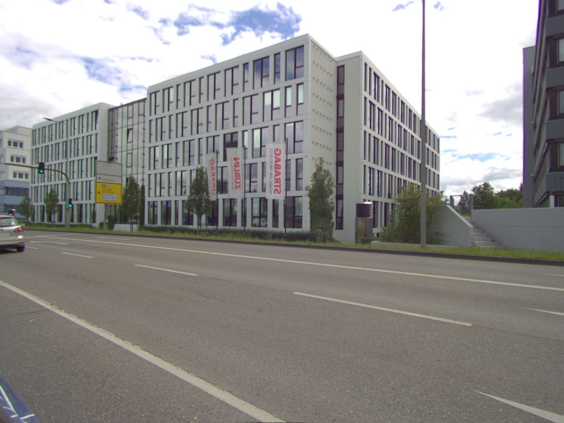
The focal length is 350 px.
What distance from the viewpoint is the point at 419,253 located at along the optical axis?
11.6 m

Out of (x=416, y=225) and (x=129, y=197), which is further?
(x=129, y=197)

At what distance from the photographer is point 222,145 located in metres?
38.9

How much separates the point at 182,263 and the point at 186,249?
4.70 metres

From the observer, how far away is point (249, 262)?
34.3 feet

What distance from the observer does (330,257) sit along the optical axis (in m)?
11.3

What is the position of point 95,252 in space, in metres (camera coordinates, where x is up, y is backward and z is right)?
(-1.66, -14.37, -7.66)

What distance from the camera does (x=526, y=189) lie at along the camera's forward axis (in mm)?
46003

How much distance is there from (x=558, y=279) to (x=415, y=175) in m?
50.8

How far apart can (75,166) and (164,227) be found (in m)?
24.6

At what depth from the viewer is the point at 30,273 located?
29.8 feet

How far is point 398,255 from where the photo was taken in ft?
37.5

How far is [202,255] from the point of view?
12.9 m

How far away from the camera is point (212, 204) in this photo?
3273 centimetres

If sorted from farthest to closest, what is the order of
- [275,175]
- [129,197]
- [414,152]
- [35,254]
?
[414,152] > [129,197] > [275,175] > [35,254]

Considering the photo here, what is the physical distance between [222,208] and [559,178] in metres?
29.1

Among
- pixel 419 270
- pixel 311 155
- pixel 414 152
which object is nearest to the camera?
pixel 419 270

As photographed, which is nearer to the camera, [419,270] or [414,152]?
[419,270]

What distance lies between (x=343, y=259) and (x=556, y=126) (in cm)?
2106

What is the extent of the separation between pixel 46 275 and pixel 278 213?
26.1 meters

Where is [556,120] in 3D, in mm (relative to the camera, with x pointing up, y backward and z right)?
(5716, -22928, 17743)

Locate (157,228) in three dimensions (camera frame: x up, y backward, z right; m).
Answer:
(-2.06, -43.24, -15.34)
